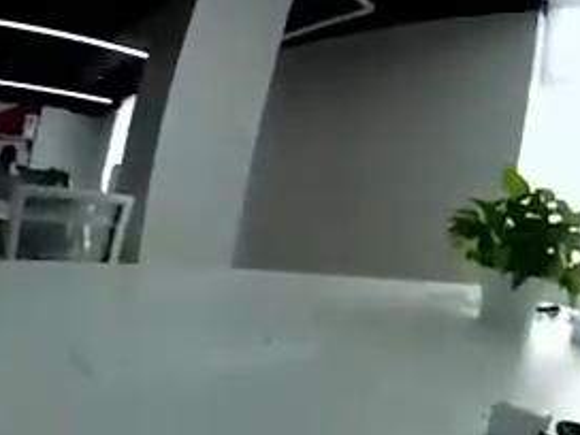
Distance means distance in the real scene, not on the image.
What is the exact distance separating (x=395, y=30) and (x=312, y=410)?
3.366 meters

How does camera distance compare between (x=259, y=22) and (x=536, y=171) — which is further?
(x=259, y=22)

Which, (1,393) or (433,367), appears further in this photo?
(433,367)

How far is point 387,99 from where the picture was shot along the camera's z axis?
10.251 feet

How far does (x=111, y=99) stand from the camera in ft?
17.444

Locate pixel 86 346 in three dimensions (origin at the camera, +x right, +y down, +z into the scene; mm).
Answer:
(-181, 102, 353)

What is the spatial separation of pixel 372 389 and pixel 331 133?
10.497 ft

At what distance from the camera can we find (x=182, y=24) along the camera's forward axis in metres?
2.694

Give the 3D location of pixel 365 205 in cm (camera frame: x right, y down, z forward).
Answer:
(52.0, -8.3, 310.4)

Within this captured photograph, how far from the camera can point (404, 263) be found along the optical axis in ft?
9.140

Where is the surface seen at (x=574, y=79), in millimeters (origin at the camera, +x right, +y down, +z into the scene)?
(1538, -848, 2100)

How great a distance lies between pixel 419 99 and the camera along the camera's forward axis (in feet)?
9.557

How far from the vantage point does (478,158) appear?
250.2 centimetres

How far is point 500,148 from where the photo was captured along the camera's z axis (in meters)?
2.409

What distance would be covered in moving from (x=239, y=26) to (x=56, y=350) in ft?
9.865

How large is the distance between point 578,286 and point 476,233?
0.274 meters

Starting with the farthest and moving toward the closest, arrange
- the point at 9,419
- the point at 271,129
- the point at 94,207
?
the point at 271,129 → the point at 94,207 → the point at 9,419

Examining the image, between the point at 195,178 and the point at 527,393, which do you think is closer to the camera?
the point at 527,393

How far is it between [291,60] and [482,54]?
75.52 inches

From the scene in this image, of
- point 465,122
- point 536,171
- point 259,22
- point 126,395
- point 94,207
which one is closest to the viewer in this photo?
point 126,395

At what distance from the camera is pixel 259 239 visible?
3.932 metres

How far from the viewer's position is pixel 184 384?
31.8 centimetres

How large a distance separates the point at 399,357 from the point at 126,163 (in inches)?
104.35
